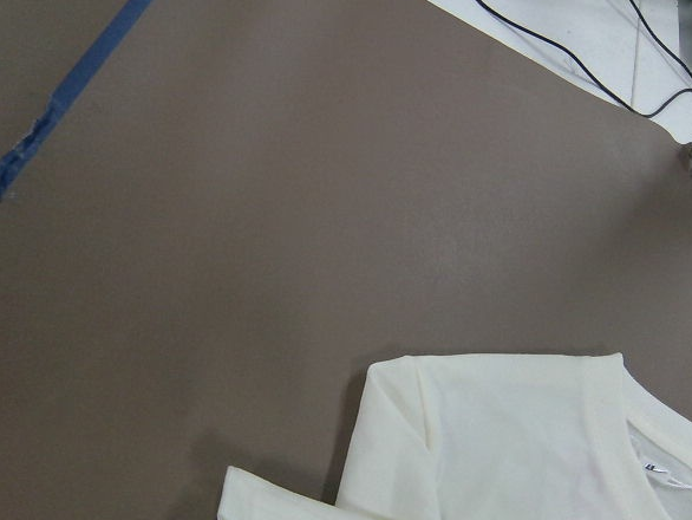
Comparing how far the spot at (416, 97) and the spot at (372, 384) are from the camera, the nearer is the spot at (372, 384).
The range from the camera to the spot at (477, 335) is 29.1 centimetres.
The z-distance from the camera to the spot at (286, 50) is 31.9 centimetres.
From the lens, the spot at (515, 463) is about 27.0 centimetres away.
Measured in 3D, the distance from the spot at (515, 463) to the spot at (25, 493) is 21.4 centimetres.
